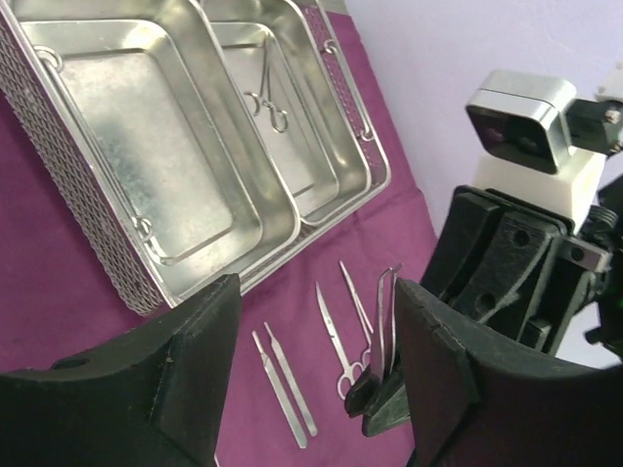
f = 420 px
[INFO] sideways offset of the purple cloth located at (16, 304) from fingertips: 18.5 cm to the left.
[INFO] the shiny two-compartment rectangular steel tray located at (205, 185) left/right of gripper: Left.
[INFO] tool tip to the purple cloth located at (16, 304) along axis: 4.9 cm.
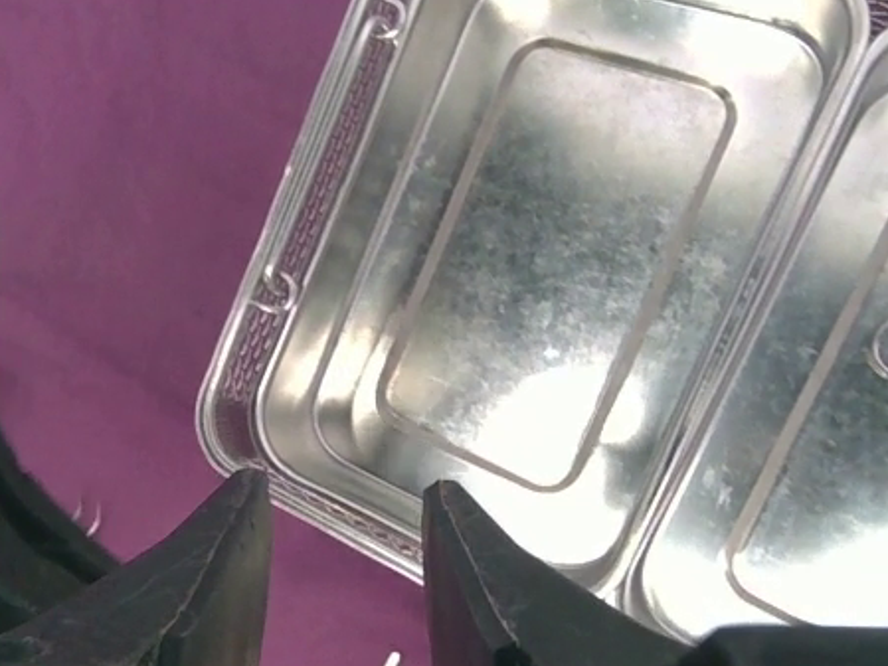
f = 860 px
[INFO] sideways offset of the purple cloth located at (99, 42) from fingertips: 13.2 cm to the left.
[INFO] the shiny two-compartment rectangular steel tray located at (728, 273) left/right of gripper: Right.
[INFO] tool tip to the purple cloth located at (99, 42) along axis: 34.8 cm.
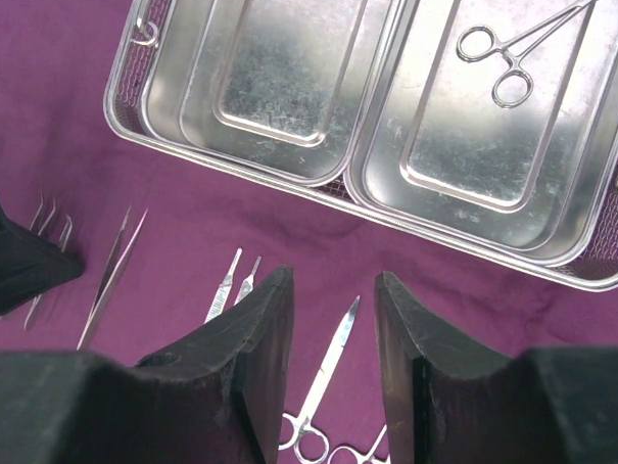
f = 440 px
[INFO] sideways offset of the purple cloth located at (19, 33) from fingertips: 27.6 cm to the left.
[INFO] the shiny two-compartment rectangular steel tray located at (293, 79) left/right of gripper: Left.
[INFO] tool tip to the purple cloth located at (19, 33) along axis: 29.4 cm.
